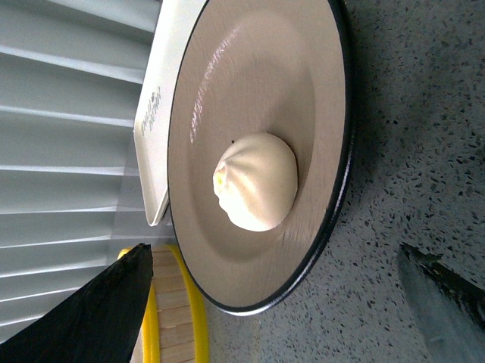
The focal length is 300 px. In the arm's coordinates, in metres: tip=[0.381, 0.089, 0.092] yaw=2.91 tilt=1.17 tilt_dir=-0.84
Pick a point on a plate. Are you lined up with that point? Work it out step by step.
Plate: at (267, 67)
Where the gripper would land if it went straight down: (408, 239)
Gap right in the picture ≈ -0.087 m
Gap up in the picture ≈ 0.106 m
Picture right, in the arm's axes = (cos(yaw), sin(yaw)) = (cos(2.91), sin(2.91)) = (-0.973, 0.230)
Picture up, in the arm's axes = (-sin(yaw), cos(yaw)) = (-0.230, -0.973)
Move = gap right × picture right + gap up × picture up = -0.087 × (-0.973, 0.230) + 0.106 × (-0.230, -0.973) = (0.060, -0.123) m
Goal = tip + move = (0.381, 0.089) + (0.060, -0.123) = (0.441, -0.034) m
Length of the move = √(0.060² + (-0.123)²) = 0.137 m
Lined up (within 0.02 m)? 0.137 ≥ 0.02, so no
